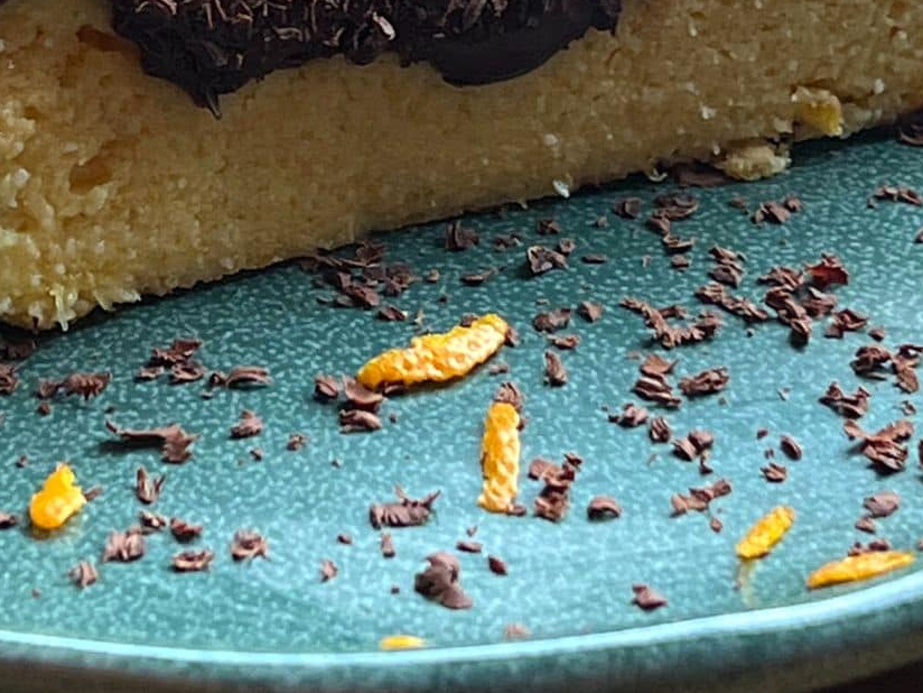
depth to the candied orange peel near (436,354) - 0.31 metres.
